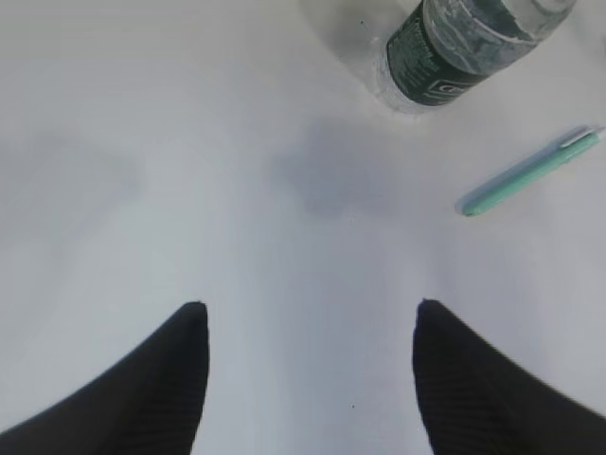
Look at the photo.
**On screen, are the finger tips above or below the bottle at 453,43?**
In the photo, the finger tips are below the bottle at 453,43.

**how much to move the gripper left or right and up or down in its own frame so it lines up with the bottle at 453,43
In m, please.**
To center the bottle at 453,43 on the tool axis, the gripper moves 0.073 meters right and 0.067 meters up.

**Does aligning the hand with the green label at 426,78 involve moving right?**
yes

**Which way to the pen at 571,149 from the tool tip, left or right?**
The side of the gripper that the pen at 571,149 is on is the right.

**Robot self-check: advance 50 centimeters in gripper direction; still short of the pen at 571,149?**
no

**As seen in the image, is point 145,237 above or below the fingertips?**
In the image, point 145,237 is above the fingertips.

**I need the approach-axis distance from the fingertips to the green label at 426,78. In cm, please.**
The fingertips would draw even with the green label at 426,78 after a forward move of 17.9 centimeters.

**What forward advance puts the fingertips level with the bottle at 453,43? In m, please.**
For the fingertips to be even with the bottle at 453,43, the arm must advance 0.153 meters.

